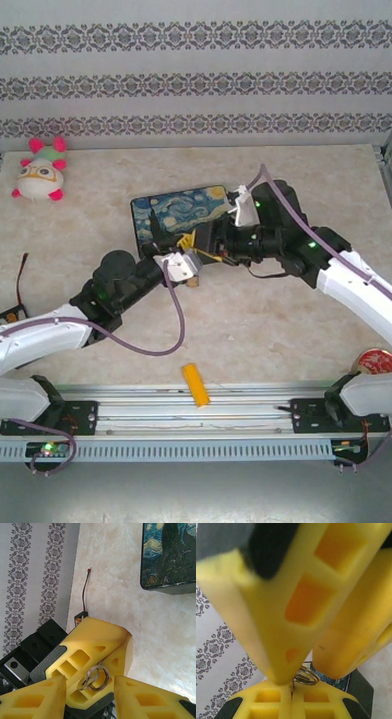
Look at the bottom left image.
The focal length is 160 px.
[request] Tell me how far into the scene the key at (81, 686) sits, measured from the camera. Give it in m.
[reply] 0.104
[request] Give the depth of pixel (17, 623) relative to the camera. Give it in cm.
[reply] 64.0
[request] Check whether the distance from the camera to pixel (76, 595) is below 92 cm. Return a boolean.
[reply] true
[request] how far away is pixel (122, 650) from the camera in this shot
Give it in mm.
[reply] 95
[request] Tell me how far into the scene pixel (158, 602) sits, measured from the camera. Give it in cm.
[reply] 34.7
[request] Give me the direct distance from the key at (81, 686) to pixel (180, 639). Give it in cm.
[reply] 26.2
